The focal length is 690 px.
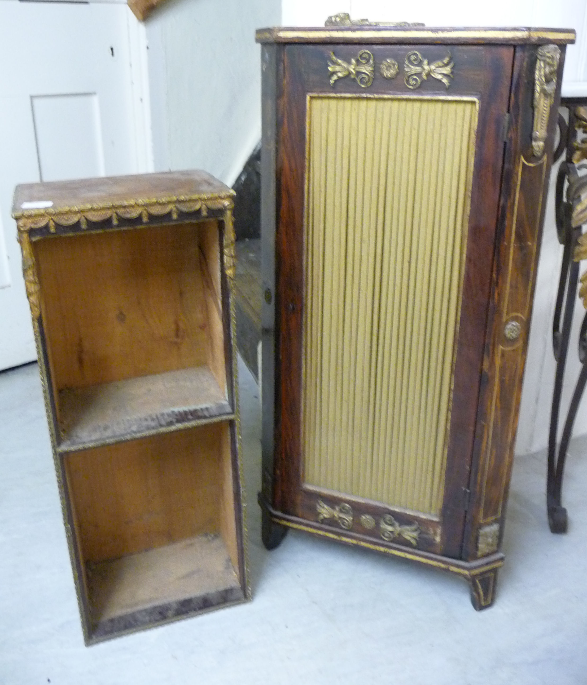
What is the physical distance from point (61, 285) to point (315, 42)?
2.25ft

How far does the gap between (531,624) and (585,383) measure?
0.60 meters

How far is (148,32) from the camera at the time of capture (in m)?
2.32

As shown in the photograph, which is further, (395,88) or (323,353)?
(323,353)

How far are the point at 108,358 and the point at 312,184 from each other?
1.91 feet

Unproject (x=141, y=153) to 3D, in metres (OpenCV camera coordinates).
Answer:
(-0.56, -0.69, 2.52)

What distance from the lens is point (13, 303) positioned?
255 cm

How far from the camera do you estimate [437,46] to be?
1169mm

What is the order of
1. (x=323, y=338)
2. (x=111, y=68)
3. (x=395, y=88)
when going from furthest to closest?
(x=111, y=68) > (x=323, y=338) > (x=395, y=88)

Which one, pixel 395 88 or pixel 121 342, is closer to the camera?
pixel 395 88

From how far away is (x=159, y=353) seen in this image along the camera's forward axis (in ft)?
5.08

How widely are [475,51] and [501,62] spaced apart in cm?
5

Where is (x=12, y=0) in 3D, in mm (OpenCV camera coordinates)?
(-893, -1088, 2199)

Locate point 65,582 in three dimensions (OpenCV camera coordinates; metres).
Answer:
(-0.54, 0.57, 1.63)

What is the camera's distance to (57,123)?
241 centimetres

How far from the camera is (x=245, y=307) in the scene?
2.33 metres

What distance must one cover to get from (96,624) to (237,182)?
1.64 metres

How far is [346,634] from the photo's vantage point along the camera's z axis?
58.7 inches

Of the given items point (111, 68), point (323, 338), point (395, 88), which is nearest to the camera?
point (395, 88)

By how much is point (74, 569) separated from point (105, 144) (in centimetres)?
164

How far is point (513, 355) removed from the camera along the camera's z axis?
53.2 inches

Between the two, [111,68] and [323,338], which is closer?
[323,338]

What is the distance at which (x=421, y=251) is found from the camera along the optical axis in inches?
51.9
